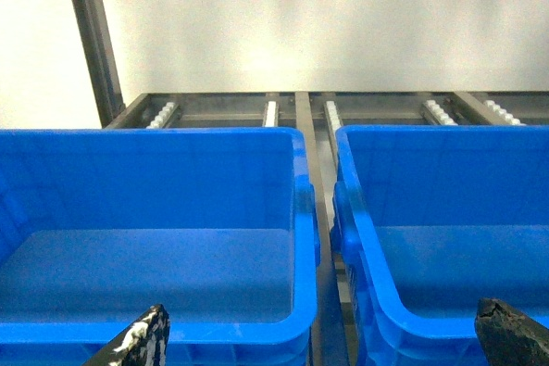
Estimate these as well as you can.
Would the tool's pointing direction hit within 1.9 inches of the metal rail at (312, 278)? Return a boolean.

false

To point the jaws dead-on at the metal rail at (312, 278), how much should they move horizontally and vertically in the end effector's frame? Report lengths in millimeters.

You'd move 5 millimeters right and 90 millimeters down.

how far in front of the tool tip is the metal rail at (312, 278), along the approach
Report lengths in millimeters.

133 millimeters in the pointing direction.

